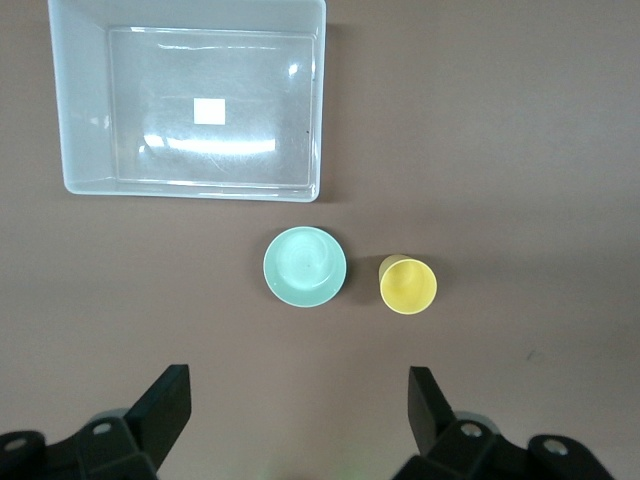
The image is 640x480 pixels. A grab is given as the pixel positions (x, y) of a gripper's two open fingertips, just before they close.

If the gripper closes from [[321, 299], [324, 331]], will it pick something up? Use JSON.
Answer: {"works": false, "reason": "finger_hits_object"}

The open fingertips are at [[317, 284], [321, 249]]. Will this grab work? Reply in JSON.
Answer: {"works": false, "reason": "misses"}

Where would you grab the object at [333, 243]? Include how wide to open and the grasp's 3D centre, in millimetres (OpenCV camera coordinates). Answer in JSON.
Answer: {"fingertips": [[304, 312], [308, 278]], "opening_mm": 56, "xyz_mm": [-26, 80, 600]}

